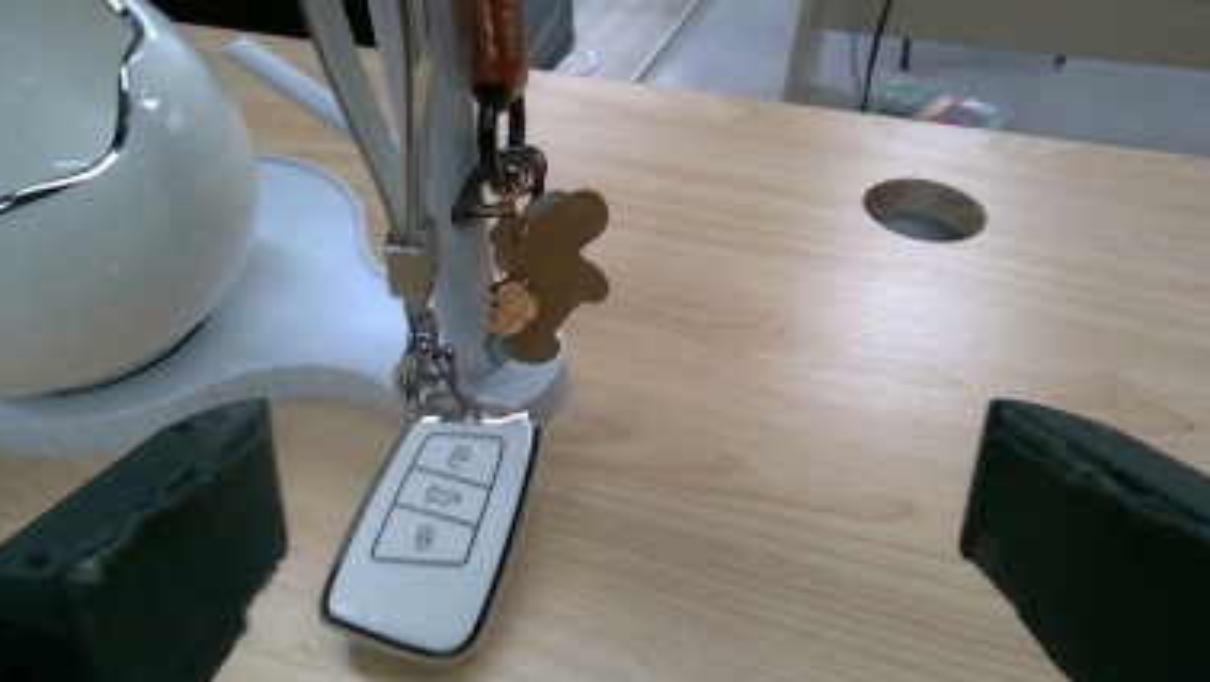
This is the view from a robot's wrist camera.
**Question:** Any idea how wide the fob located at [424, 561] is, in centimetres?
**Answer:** Looks like 3.8 cm.

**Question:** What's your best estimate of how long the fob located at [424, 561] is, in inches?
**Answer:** Probably 2.3 in.

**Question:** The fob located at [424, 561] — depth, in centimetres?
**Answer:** It's about 16.4 cm away.

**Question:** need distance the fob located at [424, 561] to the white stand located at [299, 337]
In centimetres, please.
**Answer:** Roughly 10.7 cm in a straight line.

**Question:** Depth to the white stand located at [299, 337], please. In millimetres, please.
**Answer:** Roughly 234 mm from the viewpoint.

